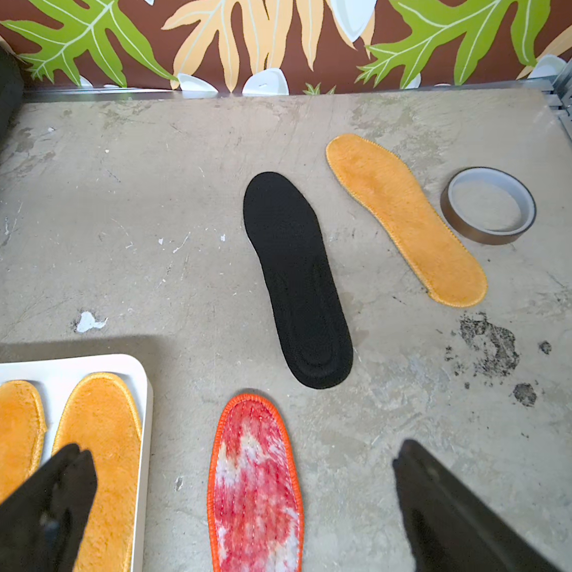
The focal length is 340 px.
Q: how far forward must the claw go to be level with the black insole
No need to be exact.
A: About 24 centimeters.
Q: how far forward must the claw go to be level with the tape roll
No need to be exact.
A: About 31 centimeters.
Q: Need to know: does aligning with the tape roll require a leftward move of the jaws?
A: No.
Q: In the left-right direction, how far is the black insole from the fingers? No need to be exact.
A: Right by 6 centimeters.
